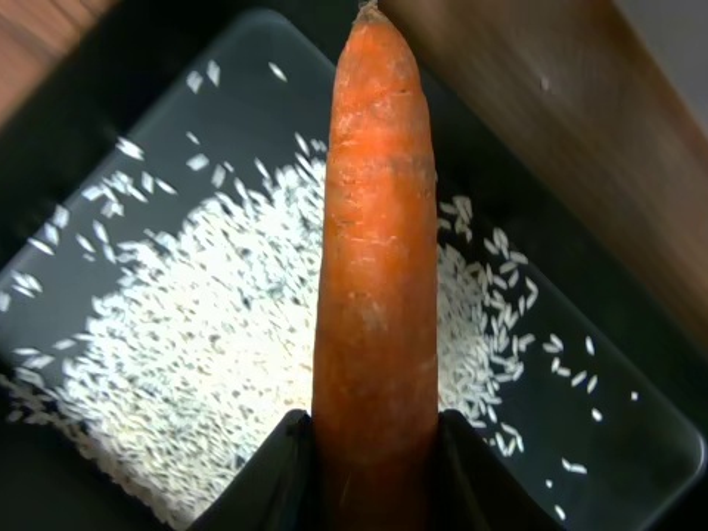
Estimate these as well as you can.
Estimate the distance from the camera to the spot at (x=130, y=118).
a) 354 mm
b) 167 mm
b
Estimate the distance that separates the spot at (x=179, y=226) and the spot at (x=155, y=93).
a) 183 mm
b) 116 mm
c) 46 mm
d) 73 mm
c
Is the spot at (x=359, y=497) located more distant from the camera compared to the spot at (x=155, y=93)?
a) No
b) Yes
a
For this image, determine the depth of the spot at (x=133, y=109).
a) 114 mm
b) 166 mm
b
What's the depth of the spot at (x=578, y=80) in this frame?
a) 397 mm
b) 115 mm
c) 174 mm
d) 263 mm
c
